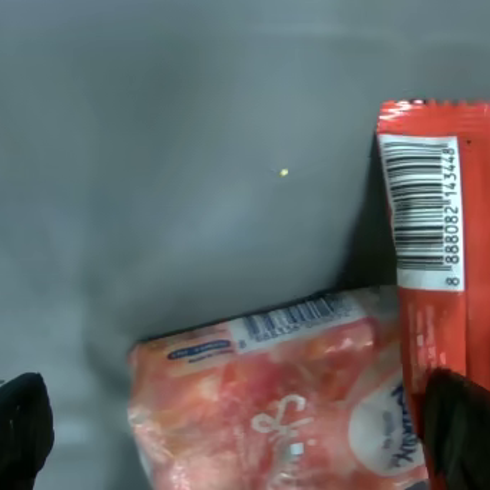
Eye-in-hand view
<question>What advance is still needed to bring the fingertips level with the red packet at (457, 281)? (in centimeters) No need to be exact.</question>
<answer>1 cm along the approach axis.</answer>
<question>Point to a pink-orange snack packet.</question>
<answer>(271, 391)</answer>
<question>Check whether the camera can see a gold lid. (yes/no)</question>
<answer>No.</answer>
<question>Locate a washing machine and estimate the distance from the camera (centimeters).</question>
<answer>I don't see any washing machine in this image.</answer>
